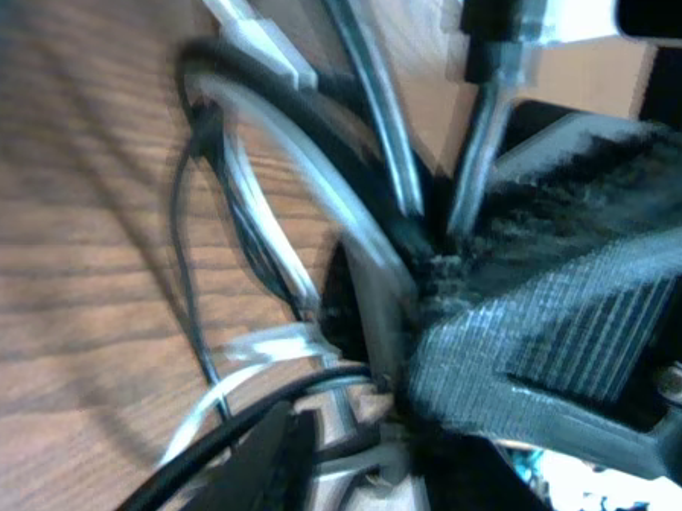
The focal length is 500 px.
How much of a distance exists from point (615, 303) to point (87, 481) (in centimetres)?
16.8

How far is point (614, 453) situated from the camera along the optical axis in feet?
0.27

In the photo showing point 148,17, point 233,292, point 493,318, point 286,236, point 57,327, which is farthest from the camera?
point 286,236

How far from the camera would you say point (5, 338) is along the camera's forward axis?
143mm

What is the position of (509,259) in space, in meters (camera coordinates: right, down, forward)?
(0.023, 0.001, 0.068)

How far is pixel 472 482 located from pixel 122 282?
151mm

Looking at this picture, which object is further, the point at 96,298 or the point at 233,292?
the point at 233,292

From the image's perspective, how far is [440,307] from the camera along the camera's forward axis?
2.35 inches

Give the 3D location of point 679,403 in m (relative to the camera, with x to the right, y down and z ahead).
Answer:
(0.060, 0.026, 0.084)

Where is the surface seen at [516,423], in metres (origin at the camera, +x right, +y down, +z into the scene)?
(0.027, 0.026, 0.075)

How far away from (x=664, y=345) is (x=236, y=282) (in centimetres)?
18.8

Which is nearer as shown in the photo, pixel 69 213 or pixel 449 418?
pixel 449 418

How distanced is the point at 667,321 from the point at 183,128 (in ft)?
0.62

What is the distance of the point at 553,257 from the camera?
6.7 centimetres

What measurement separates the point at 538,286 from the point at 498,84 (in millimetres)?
29

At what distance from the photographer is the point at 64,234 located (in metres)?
0.16

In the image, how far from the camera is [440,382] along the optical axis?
0.212 feet

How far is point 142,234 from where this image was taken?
18.9 cm

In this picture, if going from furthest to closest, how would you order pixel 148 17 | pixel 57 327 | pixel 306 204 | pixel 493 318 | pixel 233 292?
pixel 306 204
pixel 233 292
pixel 148 17
pixel 57 327
pixel 493 318

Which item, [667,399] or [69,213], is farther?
[69,213]

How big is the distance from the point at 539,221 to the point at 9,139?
148mm

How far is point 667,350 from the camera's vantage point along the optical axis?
8.4 cm

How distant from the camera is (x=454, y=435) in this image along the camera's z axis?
73mm
